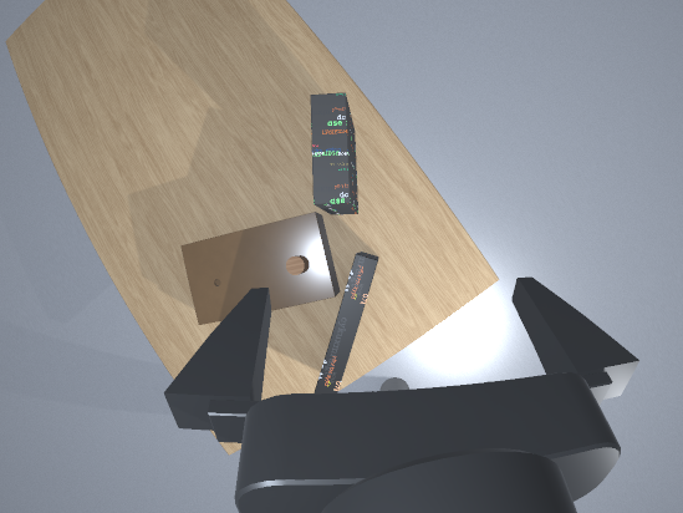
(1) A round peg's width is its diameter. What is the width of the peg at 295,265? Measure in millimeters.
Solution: 25
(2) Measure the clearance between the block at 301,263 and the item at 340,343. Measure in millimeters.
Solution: 14
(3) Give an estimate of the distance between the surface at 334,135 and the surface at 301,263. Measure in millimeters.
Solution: 172
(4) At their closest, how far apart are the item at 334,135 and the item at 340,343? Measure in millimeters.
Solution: 58
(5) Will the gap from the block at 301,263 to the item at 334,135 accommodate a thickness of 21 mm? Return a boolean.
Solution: false
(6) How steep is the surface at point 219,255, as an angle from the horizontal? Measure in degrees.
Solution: 0
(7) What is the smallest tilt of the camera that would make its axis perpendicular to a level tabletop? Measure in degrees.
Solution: 5
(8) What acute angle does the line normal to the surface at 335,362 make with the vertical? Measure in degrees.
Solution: 0
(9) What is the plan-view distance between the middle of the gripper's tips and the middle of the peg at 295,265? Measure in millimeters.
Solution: 118
